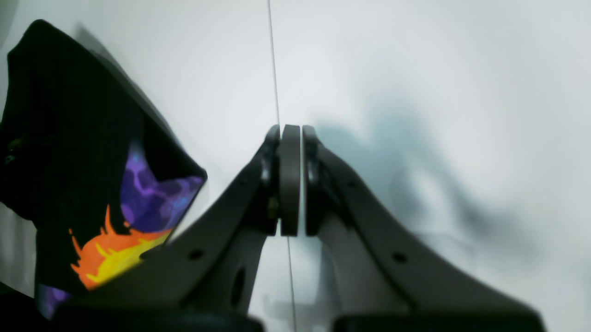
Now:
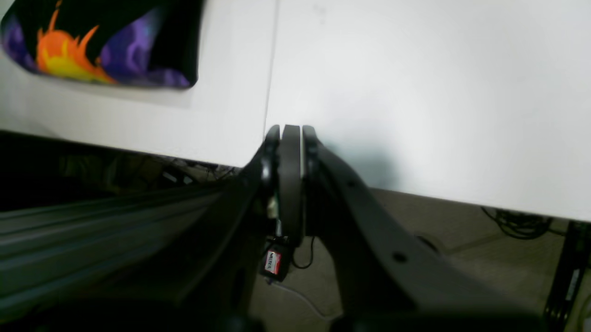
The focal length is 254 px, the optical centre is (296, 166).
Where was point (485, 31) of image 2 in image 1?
[517, 195]
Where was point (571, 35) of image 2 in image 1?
out of view
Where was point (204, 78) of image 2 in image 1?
hidden
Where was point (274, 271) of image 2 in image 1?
out of view
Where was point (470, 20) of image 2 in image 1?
[495, 184]
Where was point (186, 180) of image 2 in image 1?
hidden
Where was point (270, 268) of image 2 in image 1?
out of view
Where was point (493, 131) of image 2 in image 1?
[561, 313]
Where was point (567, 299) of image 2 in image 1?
out of view
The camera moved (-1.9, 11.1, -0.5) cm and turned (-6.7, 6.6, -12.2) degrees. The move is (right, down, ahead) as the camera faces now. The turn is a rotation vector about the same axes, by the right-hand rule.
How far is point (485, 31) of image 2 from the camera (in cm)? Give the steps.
Match in image 1: (517, 195)
Lens distortion: small
Without the rotation = (517, 195) rotated by (6.7, -6.6, 12.2) degrees = (461, 203)
Shift in y = 203 - 31 = 172 px
Pixels from centre = 203 - 166 = 37 px
Depth = (focal length * move down - pixels from centre * move ahead) / shift = (254 * 11.1 - 37 * (-0.5)) / 172 = (2819.4 - (-18.5)) / 172 = 2837.9 / 172 = 16.5 cm
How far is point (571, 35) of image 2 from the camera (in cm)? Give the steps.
Match in image 1: out of view, so can't triangulate
Depth ~ 15.2 cm
